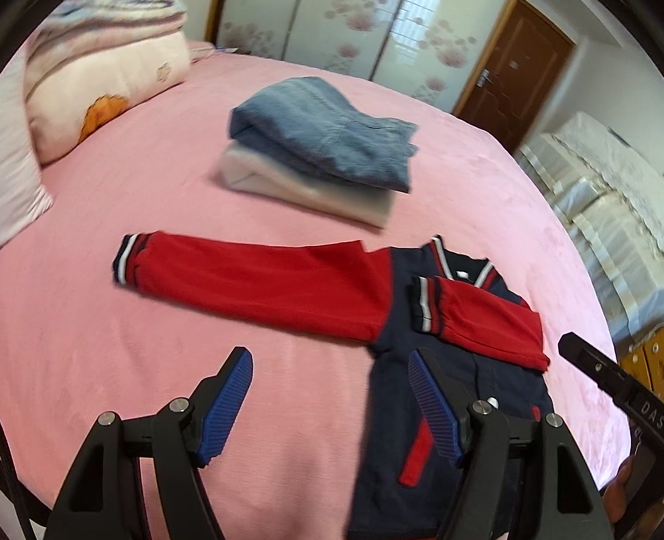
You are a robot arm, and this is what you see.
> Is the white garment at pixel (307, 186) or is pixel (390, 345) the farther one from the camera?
The white garment at pixel (307, 186).
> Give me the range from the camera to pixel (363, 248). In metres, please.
Approx. 0.307 m.
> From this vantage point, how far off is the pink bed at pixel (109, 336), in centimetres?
Approx. 18.4 cm.
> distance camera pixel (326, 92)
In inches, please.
Approx. 17.5 in.
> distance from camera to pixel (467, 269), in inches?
Approx. 14.9 in.
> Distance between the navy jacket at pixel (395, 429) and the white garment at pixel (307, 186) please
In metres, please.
Approx. 0.308 m.
